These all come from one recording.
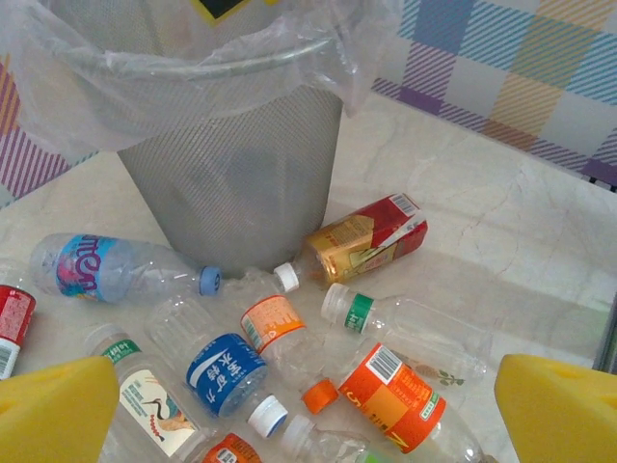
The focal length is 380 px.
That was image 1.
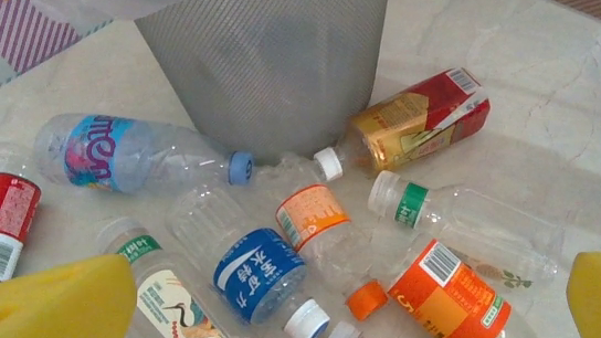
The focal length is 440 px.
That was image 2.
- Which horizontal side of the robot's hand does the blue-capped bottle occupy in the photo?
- Left.
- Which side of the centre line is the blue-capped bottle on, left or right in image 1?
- Left.
